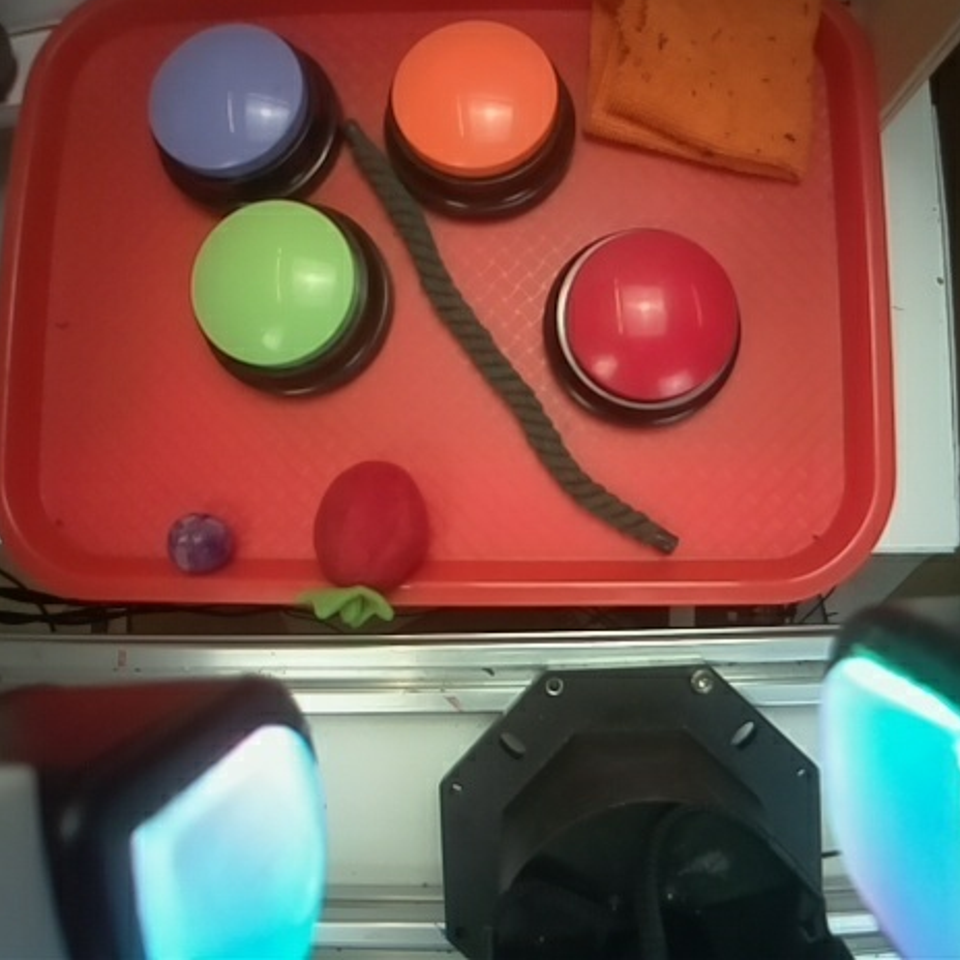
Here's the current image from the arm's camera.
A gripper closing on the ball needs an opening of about 2.5 centimeters.
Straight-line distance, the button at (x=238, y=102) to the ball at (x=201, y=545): 19.2 centimeters.
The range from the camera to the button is 28.6 centimeters.
